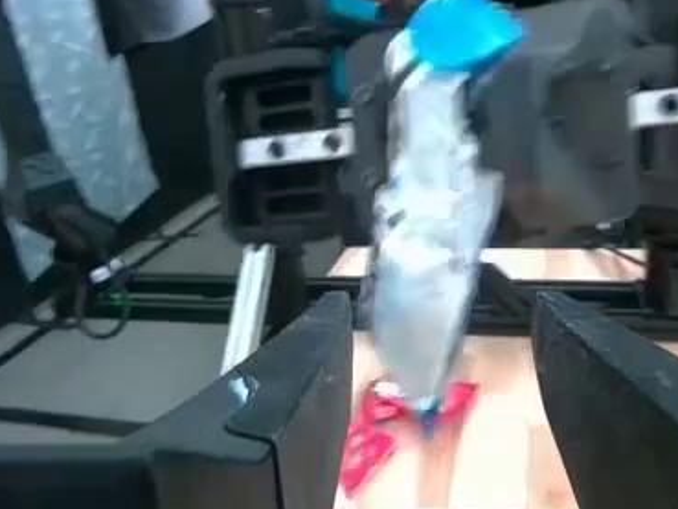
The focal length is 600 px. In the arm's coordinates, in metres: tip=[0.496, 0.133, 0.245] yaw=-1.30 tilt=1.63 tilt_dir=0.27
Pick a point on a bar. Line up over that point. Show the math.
Bar: pixel (423, 210)
Where the gripper would land: (456, 323)
Error right in the image: about -0.005 m
Error up in the image: about 0.004 m
Image right, in the arm's axes = (cos(yaw), sin(yaw)) = (cos(-1.30), sin(-1.30)) = (0.267, -0.964)
Image up, in the arm's axes = (-sin(yaw), cos(yaw)) = (0.964, 0.267)
Move = error right * image right + error up * image up = -0.005 * (0.267, -0.964) + 0.004 * (0.964, 0.267) = (0.003, 0.006) m
New position = tip + move = (0.496, 0.133) + (0.003, 0.006) = (0.499, 0.139) m
Length of the move = sqrt(0.003^2 + 0.006^2) = 0.007 m
Lined up before moving (within 0.02 m)? 0.007 < 0.02, so yes
